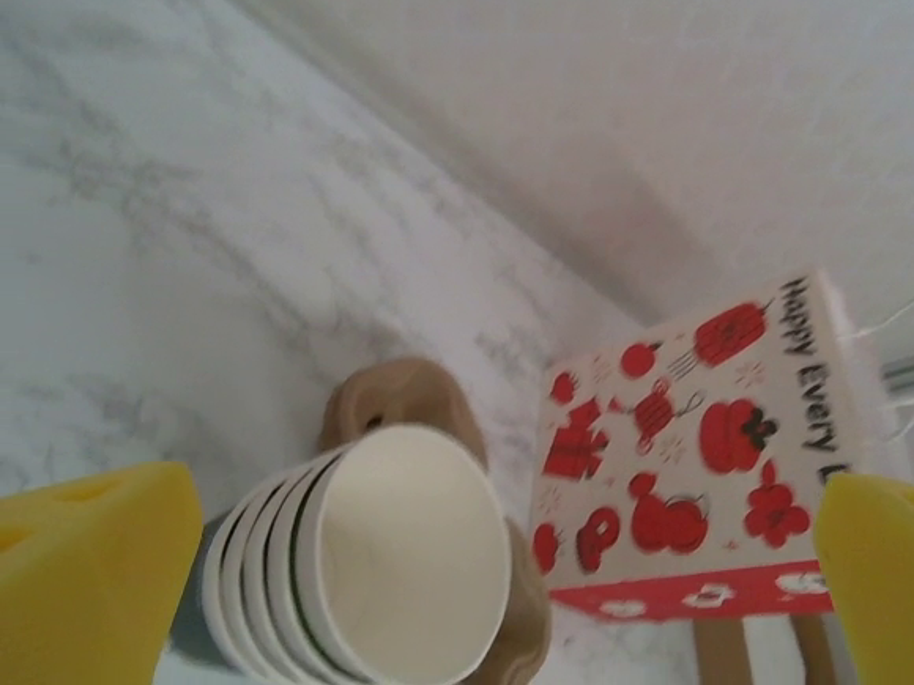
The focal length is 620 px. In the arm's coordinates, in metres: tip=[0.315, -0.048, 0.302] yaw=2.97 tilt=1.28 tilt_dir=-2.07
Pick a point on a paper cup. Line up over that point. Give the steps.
Paper cup: at (401, 531)
Going straight down, the gripper lands at: (11, 645)
Offset right in the image ≈ 0.095 m
Offset up in the image ≈ 0.043 m
Image right, in the arm's axes = (cos(yaw), sin(yaw)) = (cos(2.97), sin(2.97)) = (-0.985, 0.171)
Image up, in the arm's axes = (-sin(yaw), cos(yaw)) = (-0.171, -0.985)
Move = offset right · image right + offset up · image up = 0.095 · (-0.985, 0.171) + 0.043 · (-0.171, -0.985) = (-0.101, -0.026) m
Target = tip + move = (0.315, -0.048) + (-0.101, -0.026) = (0.214, -0.074) m
Distance to move = √((-0.101)² + (-0.026)²) = 0.104 m
Lined up before the move (within 0.02 m)? 0.104 ≥ 0.02, so no
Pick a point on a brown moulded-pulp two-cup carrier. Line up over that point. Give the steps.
Brown moulded-pulp two-cup carrier: at (412, 389)
Going straight down, the gripper lands at: (11, 645)
Offset right in the image ≈ 0.152 m
Offset up in the image ≈ 0.160 m
Image right, in the arm's axes = (cos(yaw), sin(yaw)) = (cos(2.97), sin(2.97)) = (-0.985, 0.171)
Image up, in the arm's axes = (-sin(yaw), cos(yaw)) = (-0.171, -0.985)
Move = offset right · image right + offset up · image up = 0.152 · (-0.985, 0.171) + 0.160 · (-0.171, -0.985) = (-0.177, -0.132) m
Target = tip + move = (0.315, -0.048) + (-0.177, -0.132) = (0.138, -0.180) m
Distance to move = √((-0.177)² + (-0.132)²) = 0.221 m
Lined up before the move (within 0.02 m)? 0.221 ≥ 0.02, so no
